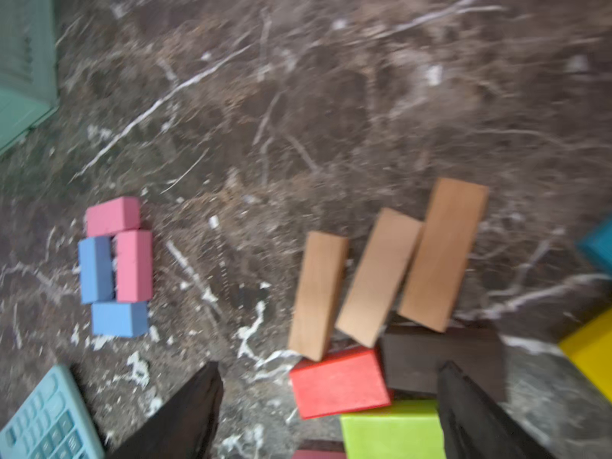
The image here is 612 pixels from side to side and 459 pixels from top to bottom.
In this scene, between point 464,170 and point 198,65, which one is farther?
point 198,65

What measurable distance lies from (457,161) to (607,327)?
3.86 inches

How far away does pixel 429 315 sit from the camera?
133mm

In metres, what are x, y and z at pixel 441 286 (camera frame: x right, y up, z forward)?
(0.072, -0.028, 0.131)

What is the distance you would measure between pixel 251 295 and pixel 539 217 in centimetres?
19.0

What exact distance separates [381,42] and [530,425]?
0.730 ft

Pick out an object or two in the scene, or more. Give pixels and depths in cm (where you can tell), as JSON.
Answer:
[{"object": "dark brown block", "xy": [439, 363]}, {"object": "red block", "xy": [338, 383], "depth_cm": 15.6}]

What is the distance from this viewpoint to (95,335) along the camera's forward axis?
0.979 feet

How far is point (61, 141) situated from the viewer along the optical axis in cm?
34.4

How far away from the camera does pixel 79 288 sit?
1.033 feet

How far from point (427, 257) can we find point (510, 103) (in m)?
0.090

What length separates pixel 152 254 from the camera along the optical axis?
259mm

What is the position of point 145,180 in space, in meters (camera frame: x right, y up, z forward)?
(-0.156, 0.045, 0.268)

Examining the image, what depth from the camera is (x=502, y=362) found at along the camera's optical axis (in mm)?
117

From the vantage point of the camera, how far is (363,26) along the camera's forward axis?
0.558 feet

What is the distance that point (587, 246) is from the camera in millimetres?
106

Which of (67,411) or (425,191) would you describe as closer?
(425,191)
